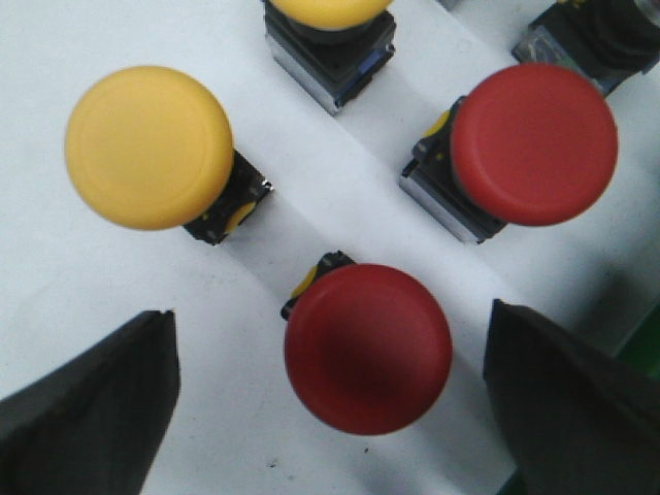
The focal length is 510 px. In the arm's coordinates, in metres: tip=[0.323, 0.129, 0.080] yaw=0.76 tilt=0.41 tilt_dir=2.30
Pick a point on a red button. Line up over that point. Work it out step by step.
Red button: pixel (367, 342)
Spot straight below the gripper: (329, 371)
Offset right in the image: about 0.008 m
Offset up in the image: about 0.007 m
Image right, in the arm's axes = (cos(yaw), sin(yaw)) = (cos(0.76), sin(0.76)) = (0.725, 0.689)
Image up, in the arm's axes = (-sin(yaw), cos(yaw)) = (-0.689, 0.725)
Move = offset right * image right + offset up * image up = 0.008 * (0.725, 0.689) + 0.007 * (-0.689, 0.725) = (0.001, 0.011) m
New position = tip + move = (0.323, 0.129) + (0.001, 0.011) = (0.324, 0.140) m
Length of the move = sqrt(0.001^2 + 0.011^2) = 0.011 m
Already lined up (within 0.02 m)? 0.011 < 0.02, so yes
